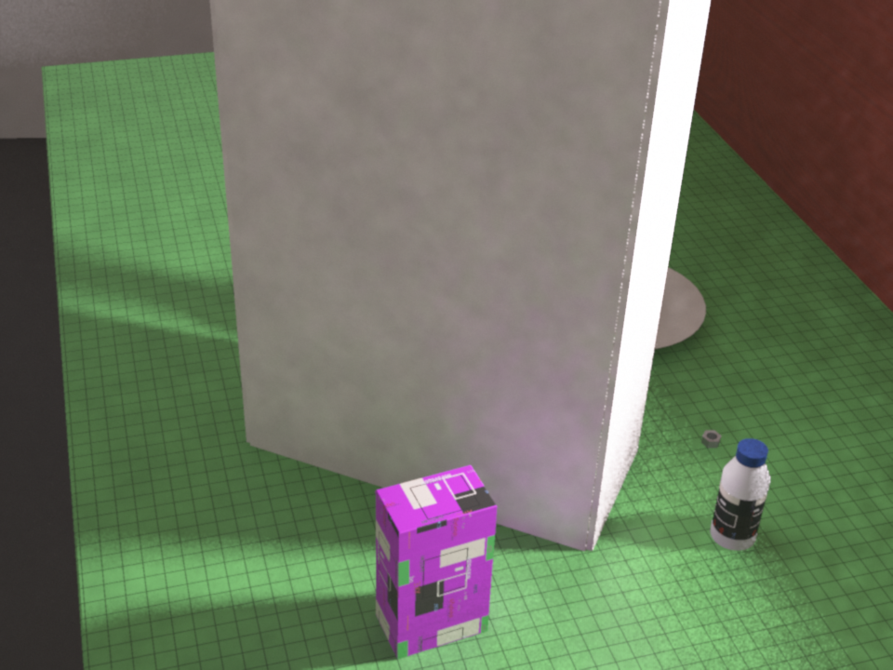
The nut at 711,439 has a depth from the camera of 1.43m.
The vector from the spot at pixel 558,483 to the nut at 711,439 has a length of 0.26m.
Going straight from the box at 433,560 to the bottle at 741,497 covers 0.34m.
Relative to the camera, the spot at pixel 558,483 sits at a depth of 1.26m.
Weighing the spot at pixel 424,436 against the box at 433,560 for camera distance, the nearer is the box at 433,560.
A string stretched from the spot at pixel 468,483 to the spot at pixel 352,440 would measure 0.25m.
